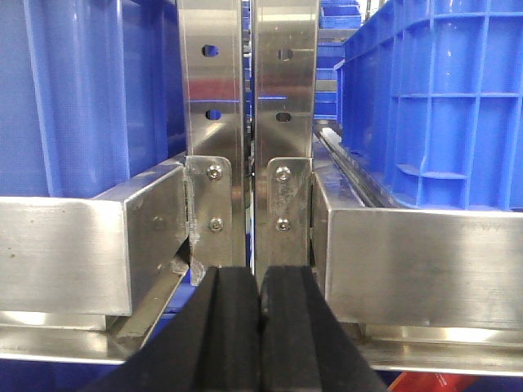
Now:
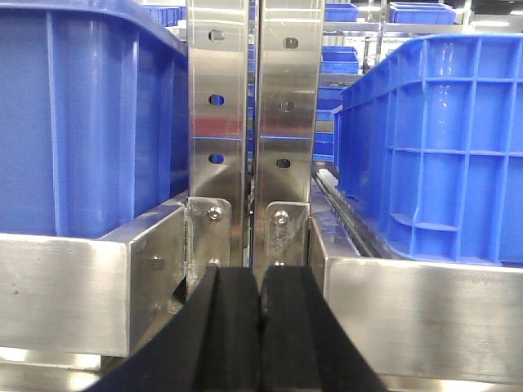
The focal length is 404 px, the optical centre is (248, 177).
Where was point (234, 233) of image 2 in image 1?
[236, 193]
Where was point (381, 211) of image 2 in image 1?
[386, 163]
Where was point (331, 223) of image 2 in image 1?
[334, 176]
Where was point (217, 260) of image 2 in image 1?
[219, 220]
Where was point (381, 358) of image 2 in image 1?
[387, 309]
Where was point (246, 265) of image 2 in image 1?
[249, 224]
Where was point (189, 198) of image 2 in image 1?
[188, 157]
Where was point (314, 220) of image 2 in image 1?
[316, 174]
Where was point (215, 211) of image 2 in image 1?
[214, 169]
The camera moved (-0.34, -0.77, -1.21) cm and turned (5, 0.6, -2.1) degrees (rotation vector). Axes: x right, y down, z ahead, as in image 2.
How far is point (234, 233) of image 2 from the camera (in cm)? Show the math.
Same point in image 1: (236, 193)
Lens distortion: small
Without the rotation = (236, 193) rotated by (-5, -0.6, 2.1) degrees = (230, 228)
Shift in y = 228 − 233 = -5 px, too small to triangulate
Estimated depth ≈ 37.0 cm
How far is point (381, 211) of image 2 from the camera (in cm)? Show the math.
Same point in image 1: (386, 163)
Lens distortion: small
Without the rotation = (386, 163) rotated by (-5, -0.6, 2.1) degrees = (381, 203)
Shift in y = 203 − 211 = -8 px, too small to triangulate
Estimated depth ≈ 38.0 cm
